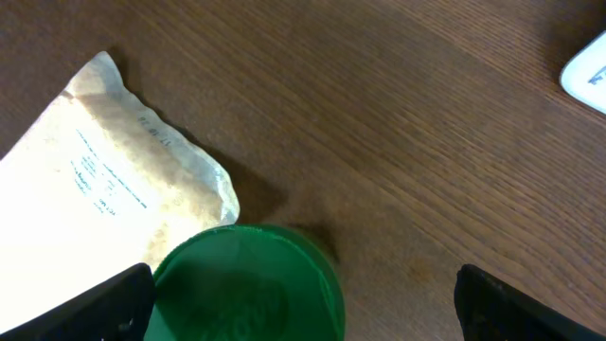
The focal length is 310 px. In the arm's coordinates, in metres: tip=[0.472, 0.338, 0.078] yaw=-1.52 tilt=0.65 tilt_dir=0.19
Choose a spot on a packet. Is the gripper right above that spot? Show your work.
Packet: pixel (115, 189)
Where the gripper would land: (299, 282)
Offset right in the picture ≈ -0.111 m
Offset up in the picture ≈ 0.039 m
Picture right, in the arm's axes = (cos(yaw), sin(yaw)) = (cos(-1.52), sin(-1.52)) = (0.051, -0.999)
Picture up, in the arm's axes = (-sin(yaw), cos(yaw)) = (0.999, 0.051)
Move = offset right · picture right + offset up · picture up = -0.111 · (0.051, -0.999) + 0.039 · (0.999, 0.051) = (0.033, 0.113) m
Goal = tip + move = (0.472, 0.338) + (0.033, 0.113) = (0.505, 0.451) m
Length of the move = √(0.033² + 0.113²) = 0.118 m
Lined up (within 0.02 m)? 0.118 ≥ 0.02, so no
